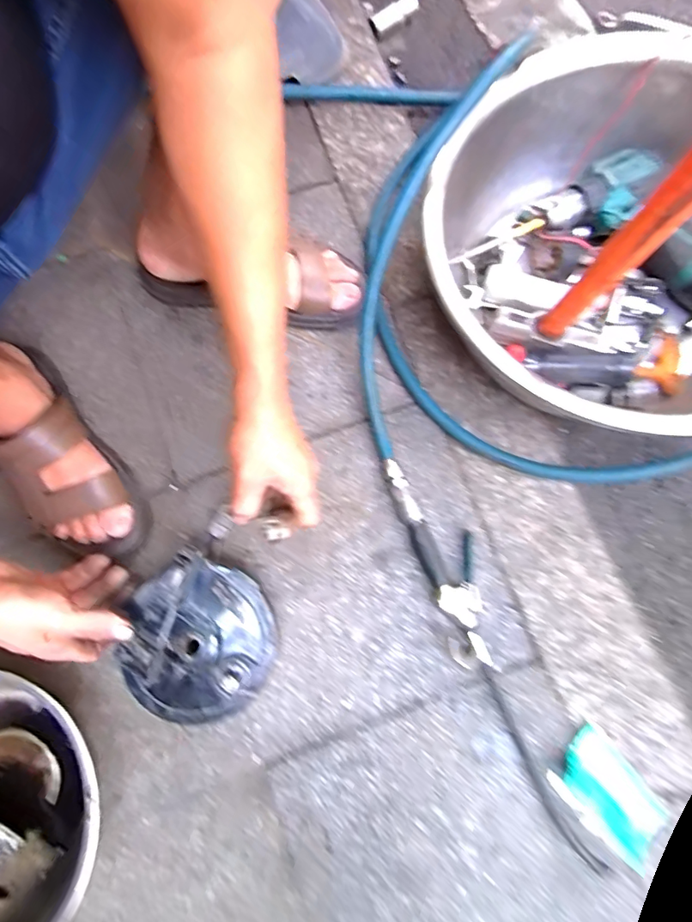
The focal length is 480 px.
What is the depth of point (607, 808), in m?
0.453
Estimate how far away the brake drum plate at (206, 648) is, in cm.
45.5
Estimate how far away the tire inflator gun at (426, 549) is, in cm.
51.3
